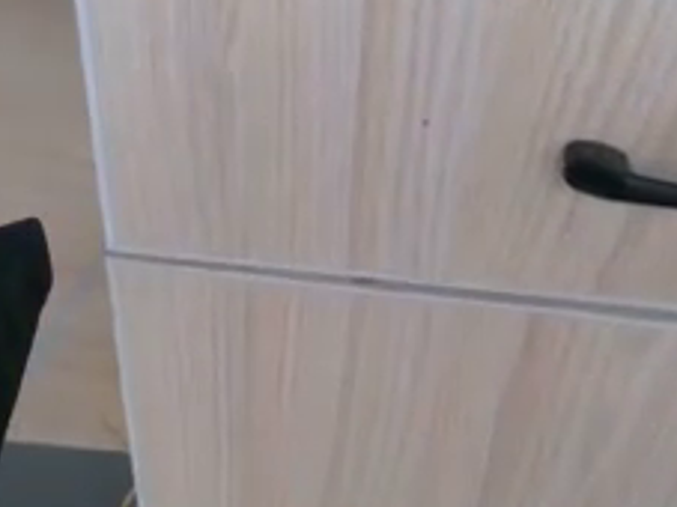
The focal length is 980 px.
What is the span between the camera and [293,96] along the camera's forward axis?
30.9 cm

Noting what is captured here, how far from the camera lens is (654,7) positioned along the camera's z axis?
0.279 meters

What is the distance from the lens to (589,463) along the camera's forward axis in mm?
415

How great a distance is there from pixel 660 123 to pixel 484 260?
3.02 inches

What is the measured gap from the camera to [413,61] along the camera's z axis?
29.7 cm

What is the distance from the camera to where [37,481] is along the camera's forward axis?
1.168 metres

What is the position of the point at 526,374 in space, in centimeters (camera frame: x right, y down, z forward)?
(7.2, 4.8, 38.2)

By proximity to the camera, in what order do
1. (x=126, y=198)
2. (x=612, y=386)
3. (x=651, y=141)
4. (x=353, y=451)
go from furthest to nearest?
(x=353, y=451), (x=612, y=386), (x=126, y=198), (x=651, y=141)

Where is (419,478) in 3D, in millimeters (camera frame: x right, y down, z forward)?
(35, 100, 434)

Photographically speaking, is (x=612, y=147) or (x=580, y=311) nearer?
(x=612, y=147)

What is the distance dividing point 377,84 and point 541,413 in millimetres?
164

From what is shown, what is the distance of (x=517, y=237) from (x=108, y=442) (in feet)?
3.134

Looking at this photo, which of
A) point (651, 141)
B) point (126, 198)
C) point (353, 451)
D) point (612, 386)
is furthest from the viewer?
point (353, 451)

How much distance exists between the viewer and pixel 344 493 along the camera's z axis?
1.464 ft

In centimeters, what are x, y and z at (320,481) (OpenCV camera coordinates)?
(-0.8, 10.3, 44.1)

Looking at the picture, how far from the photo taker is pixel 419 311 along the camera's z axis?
365mm

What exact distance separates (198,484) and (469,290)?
0.569 ft

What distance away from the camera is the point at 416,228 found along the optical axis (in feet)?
1.114

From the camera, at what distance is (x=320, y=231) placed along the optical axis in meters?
0.343

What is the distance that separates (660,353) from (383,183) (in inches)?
5.04

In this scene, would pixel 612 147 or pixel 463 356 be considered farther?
pixel 463 356

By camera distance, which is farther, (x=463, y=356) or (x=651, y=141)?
(x=463, y=356)

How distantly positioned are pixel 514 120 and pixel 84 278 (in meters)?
0.788
